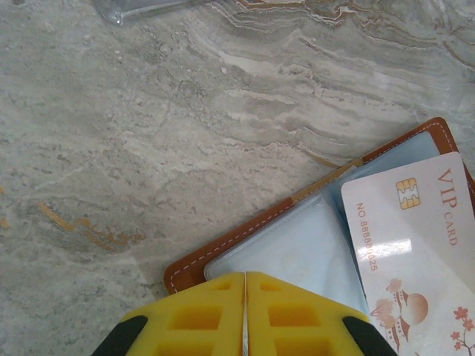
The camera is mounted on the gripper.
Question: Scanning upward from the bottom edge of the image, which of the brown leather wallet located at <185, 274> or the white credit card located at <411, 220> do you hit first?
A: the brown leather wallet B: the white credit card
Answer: A

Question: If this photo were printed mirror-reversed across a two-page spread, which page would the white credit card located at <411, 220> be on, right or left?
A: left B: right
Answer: A

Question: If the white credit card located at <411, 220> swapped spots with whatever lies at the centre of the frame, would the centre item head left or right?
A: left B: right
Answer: B

